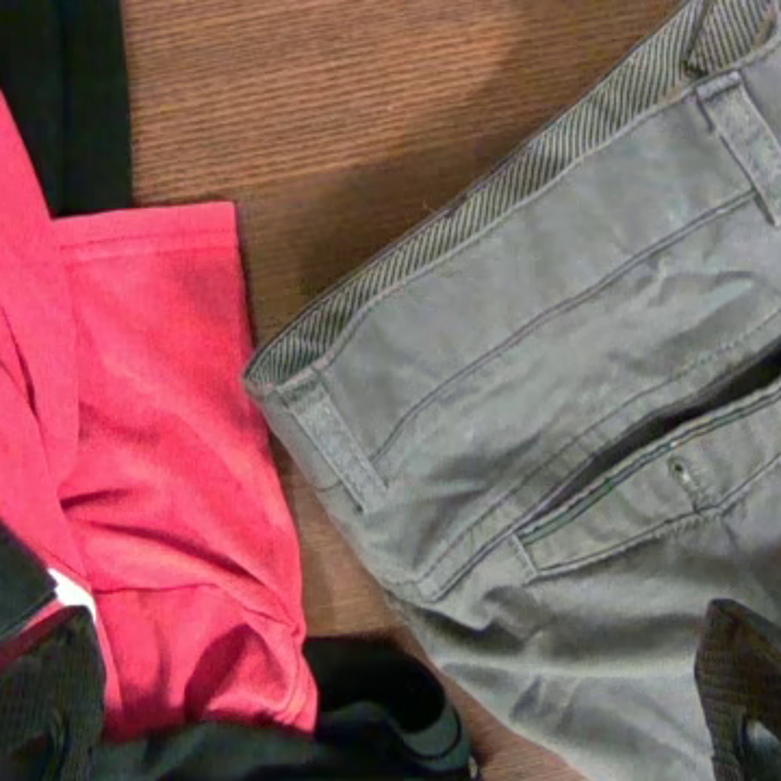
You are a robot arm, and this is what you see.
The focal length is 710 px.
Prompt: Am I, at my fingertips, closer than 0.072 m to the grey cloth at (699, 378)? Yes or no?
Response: No.

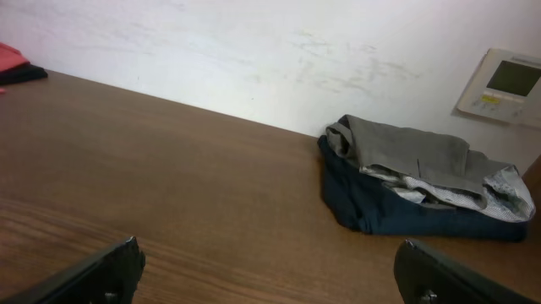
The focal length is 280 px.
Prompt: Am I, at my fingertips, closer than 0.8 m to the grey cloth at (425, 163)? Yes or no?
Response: Yes.

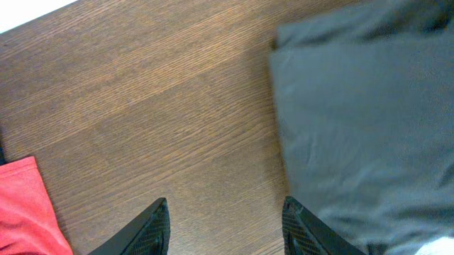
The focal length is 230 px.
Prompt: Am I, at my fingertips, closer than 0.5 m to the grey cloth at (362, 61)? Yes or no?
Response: Yes.

